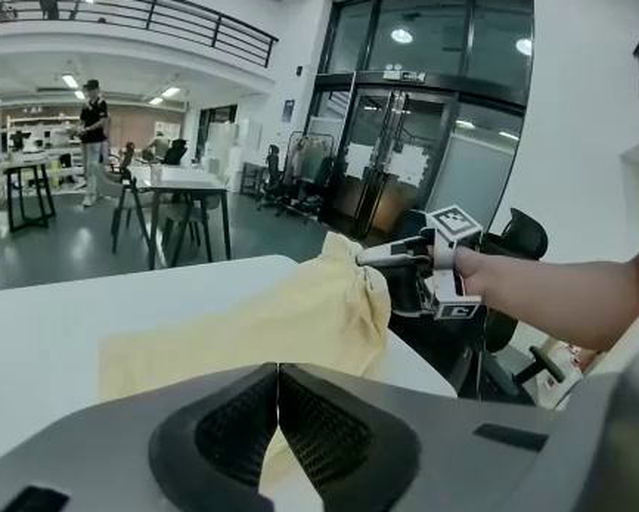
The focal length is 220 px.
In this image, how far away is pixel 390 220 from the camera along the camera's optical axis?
3.465 m

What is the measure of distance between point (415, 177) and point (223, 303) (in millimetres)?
3355

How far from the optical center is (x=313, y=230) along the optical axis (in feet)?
12.100

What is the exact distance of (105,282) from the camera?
1.110ft

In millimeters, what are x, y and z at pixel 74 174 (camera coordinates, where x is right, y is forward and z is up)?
(-5035, 2813, 1764)

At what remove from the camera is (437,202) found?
3.023m

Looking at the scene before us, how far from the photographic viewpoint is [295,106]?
12.580 ft

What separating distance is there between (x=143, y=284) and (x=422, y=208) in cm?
338.2

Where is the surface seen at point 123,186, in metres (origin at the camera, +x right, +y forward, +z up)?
(-1.518, 1.295, 0.561)

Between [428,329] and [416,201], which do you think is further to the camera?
[416,201]

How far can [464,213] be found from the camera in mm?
333

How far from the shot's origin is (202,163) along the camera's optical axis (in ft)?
18.186

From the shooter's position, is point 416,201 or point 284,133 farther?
point 284,133

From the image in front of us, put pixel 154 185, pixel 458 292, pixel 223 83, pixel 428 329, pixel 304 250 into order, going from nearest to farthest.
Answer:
pixel 458 292 → pixel 428 329 → pixel 154 185 → pixel 304 250 → pixel 223 83

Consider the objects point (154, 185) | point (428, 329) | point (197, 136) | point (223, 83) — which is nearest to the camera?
point (428, 329)

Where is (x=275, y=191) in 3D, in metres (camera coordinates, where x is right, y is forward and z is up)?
(-0.760, 3.793, 1.155)

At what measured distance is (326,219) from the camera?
13.737 feet

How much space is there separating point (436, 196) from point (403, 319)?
8.983 feet

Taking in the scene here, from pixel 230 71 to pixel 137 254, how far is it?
4052 mm

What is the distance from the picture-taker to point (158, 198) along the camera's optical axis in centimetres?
119.3

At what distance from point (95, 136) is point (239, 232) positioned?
8.381 ft

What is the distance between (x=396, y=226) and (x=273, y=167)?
3.157m
